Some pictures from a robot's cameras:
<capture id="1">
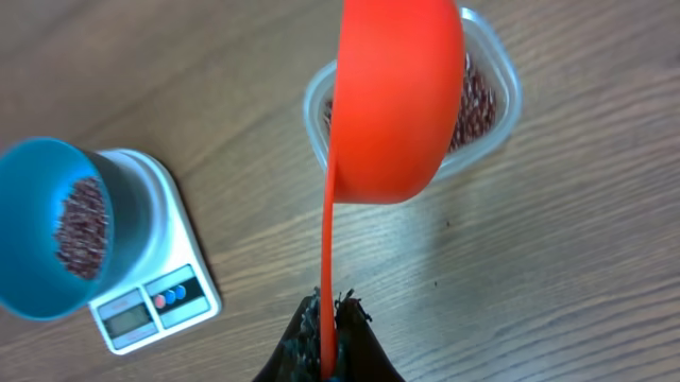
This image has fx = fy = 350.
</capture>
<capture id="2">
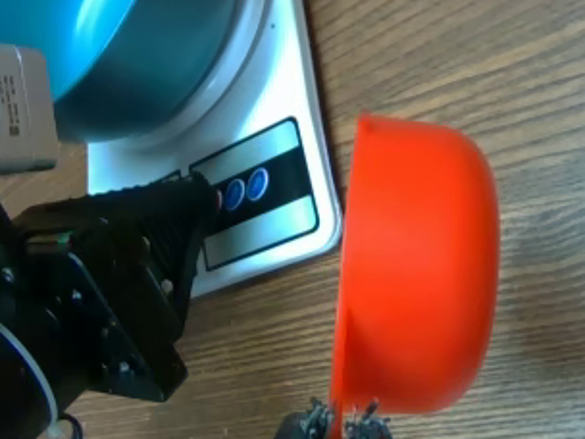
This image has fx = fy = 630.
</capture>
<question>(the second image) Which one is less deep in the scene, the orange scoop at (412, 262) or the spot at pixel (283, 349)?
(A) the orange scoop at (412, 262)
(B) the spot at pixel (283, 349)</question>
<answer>(A)</answer>
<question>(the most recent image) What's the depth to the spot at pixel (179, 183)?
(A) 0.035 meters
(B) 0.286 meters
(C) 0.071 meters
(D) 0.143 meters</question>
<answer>(B)</answer>
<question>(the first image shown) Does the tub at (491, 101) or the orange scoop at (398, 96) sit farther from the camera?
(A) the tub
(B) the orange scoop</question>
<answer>(A)</answer>
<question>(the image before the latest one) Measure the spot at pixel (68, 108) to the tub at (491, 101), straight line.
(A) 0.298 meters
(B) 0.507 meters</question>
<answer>(B)</answer>
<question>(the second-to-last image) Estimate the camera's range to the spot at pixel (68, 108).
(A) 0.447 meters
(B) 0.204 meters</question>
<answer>(A)</answer>
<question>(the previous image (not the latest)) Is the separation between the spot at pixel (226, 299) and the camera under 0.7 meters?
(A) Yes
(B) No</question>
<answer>(A)</answer>
